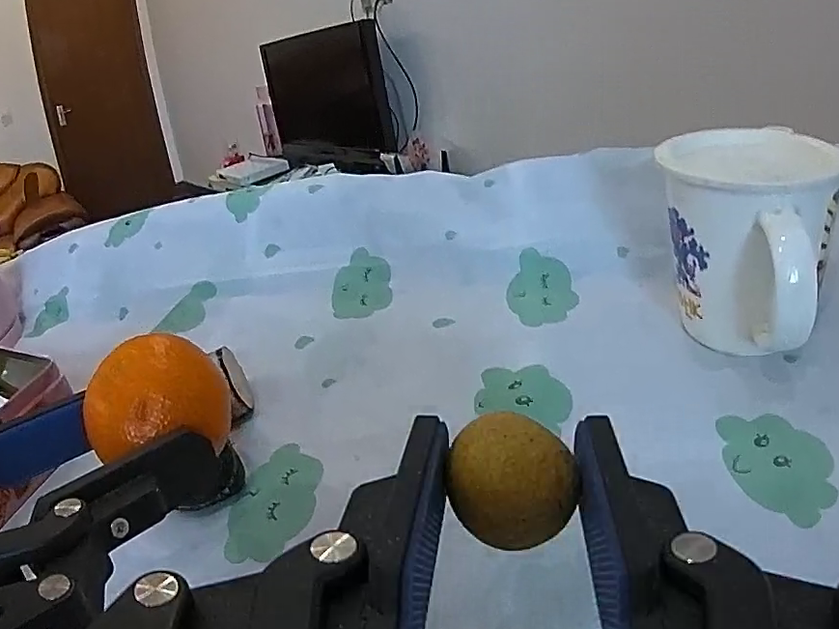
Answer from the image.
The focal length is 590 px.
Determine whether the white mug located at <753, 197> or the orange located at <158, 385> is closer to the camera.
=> The orange.
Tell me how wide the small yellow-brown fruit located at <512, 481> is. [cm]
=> 2.6 cm.
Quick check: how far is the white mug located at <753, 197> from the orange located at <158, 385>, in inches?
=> 9.1 in.
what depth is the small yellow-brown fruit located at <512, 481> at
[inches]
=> 4.0 in.
